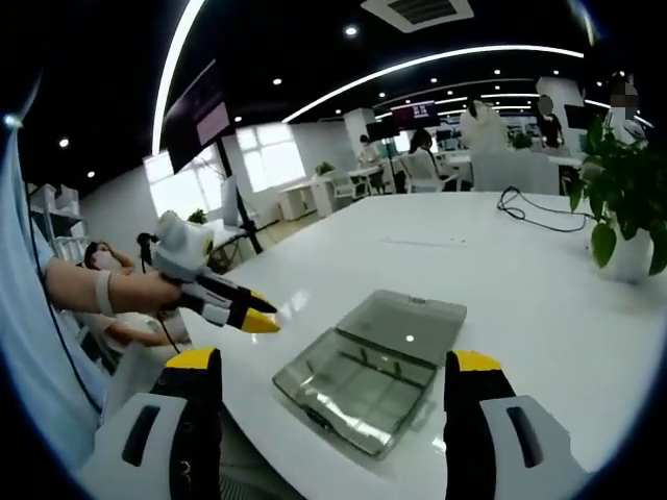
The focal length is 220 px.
Going straight from pixel (372, 201) to the box located at (365, 376) covers 105.2 cm.
The distance from the camera to the box located at (365, 376) comes out to 25.6 cm.
Pixel (310, 363) is at a depth of 27.1 cm.
From pixel (383, 422) to pixel (203, 186) it is 493.7 cm.
Comparing pixel (188, 239) with pixel (203, 186), the object at greater depth is pixel (203, 186).
From where the picture was taken, pixel (186, 186) is about 366.3 cm away.
